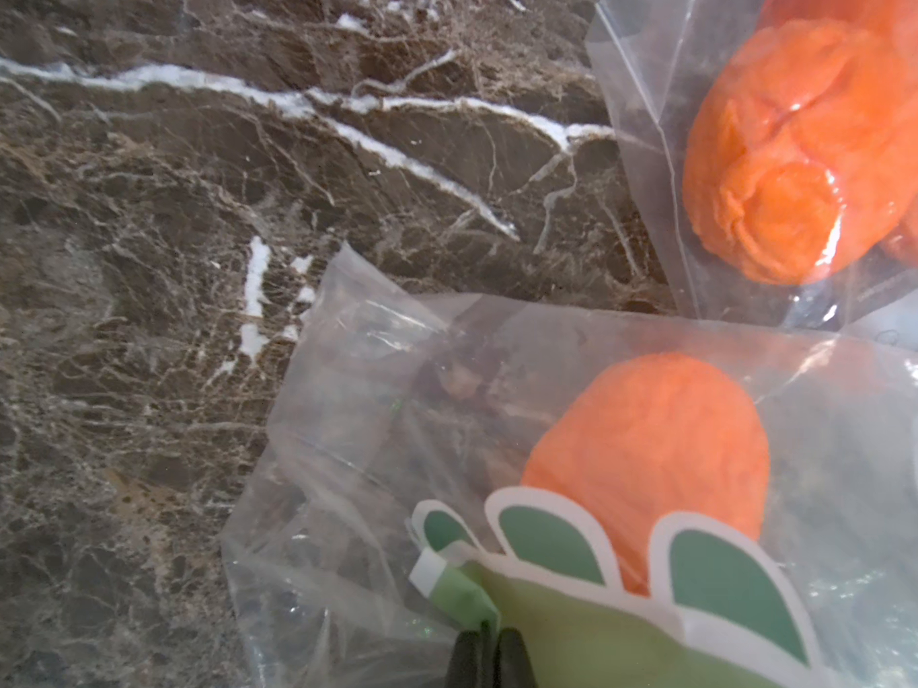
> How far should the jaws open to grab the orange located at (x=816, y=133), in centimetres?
Close to 6.9 cm.
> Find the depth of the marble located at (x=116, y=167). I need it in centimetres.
I'd say 14.9 cm.
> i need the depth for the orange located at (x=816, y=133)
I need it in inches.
Estimated at 5.0 in.
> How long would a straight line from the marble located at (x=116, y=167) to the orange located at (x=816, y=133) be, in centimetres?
Just about 21.6 cm.
